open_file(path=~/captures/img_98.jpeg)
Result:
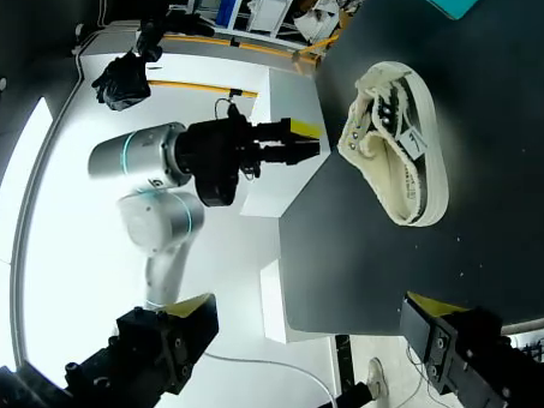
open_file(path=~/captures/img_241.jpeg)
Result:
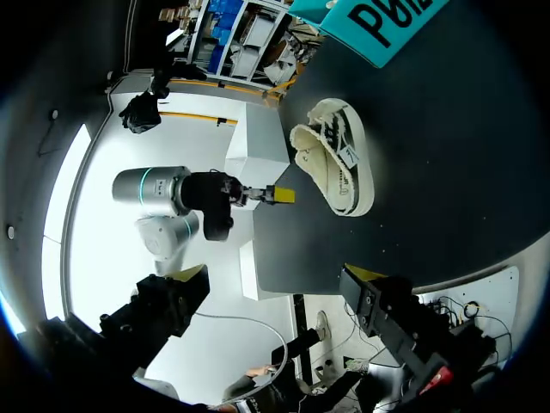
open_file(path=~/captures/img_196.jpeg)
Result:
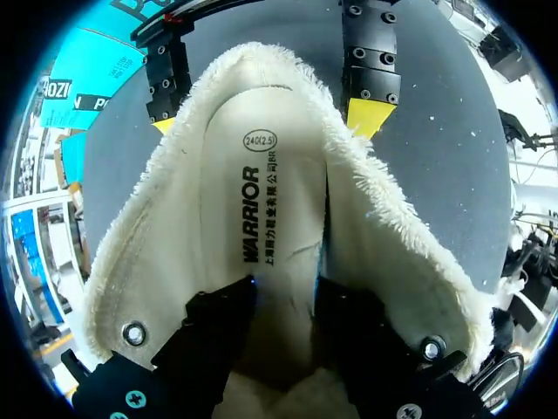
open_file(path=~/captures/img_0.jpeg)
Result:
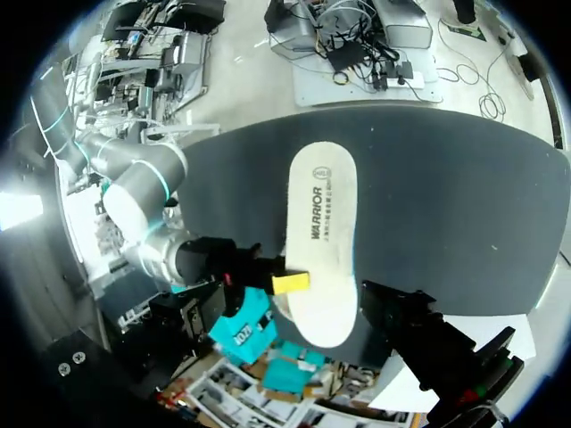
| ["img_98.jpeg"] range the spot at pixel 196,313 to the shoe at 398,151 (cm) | 26 |
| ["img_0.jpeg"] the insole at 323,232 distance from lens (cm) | 18 |
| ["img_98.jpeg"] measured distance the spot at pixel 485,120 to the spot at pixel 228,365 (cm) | 172 |
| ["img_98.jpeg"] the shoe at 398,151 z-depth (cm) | 26 |
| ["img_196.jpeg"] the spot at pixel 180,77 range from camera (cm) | 6 |
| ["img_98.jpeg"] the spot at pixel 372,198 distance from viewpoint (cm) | 40 |
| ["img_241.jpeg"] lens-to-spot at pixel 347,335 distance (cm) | 107 |
